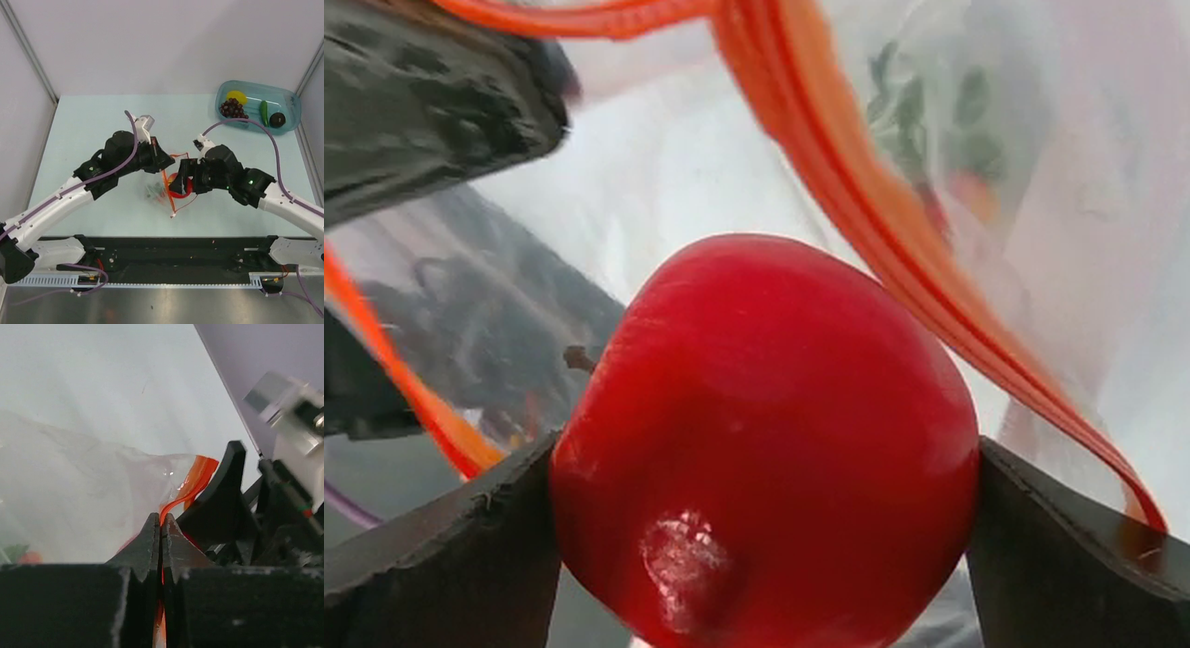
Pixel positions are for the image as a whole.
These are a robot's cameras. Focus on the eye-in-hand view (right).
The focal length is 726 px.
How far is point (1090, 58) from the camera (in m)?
0.286
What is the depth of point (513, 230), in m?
0.516
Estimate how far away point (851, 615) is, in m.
0.111
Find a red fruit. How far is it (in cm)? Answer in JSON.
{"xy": [764, 454], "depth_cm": 10.7}
